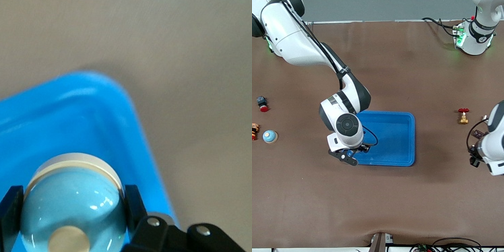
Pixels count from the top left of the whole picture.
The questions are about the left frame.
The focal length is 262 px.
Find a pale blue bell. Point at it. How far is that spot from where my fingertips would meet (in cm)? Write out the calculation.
Where the fingertips would meet: pixel (73, 196), depth ≈ 16.4 cm
Pale blue bell: pixel (73, 207), depth ≈ 12.7 cm
Ahead = object depth − fingertip depth = 12.7 − 16.4 = -3.7 cm
Right of the fingertips ≈ 0.3 cm
Down from the fingertips ≈ -0.8 cm
Total distance = √(ahead² + right² + down²) = √((-3.7)² + 0.3² + (-0.8)²) = 3.8 cm
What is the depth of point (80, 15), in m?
0.192
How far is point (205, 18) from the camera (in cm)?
19.9
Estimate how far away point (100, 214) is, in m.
0.128
